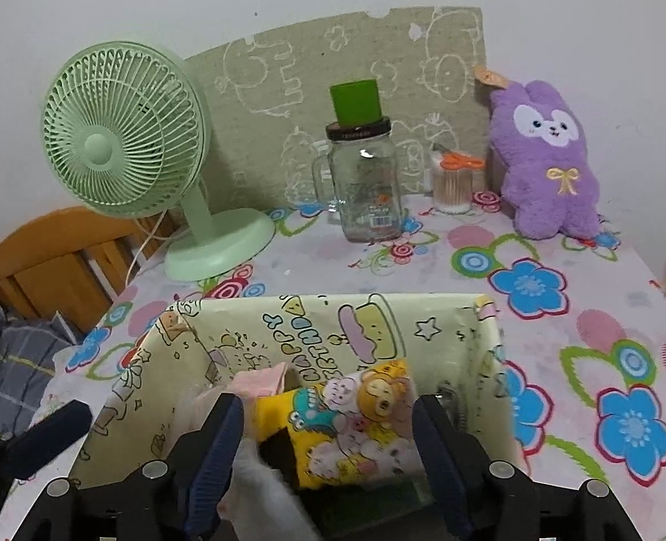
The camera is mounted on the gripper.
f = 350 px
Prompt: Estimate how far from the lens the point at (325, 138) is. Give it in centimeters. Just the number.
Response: 49.4

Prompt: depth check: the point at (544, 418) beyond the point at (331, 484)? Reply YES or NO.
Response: YES

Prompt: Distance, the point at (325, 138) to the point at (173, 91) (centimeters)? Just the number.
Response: 25.9

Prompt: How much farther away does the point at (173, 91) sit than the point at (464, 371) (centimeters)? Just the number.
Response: 10.5

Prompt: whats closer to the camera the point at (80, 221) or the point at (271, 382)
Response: point at (271, 382)

